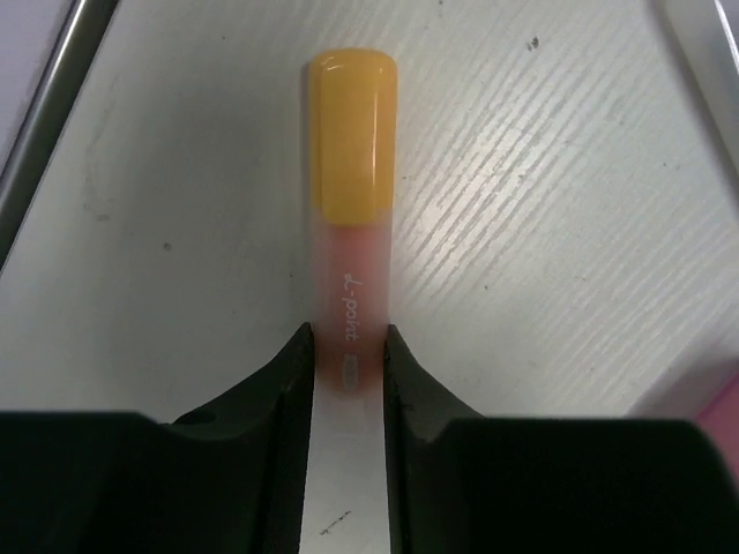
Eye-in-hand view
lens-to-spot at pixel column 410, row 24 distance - 4.9 in
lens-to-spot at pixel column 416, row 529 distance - 2.6 in
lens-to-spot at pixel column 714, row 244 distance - 5.6 in
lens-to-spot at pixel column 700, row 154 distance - 5.3 in
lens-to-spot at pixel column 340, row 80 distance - 4.5 in
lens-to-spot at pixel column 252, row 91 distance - 5.1 in
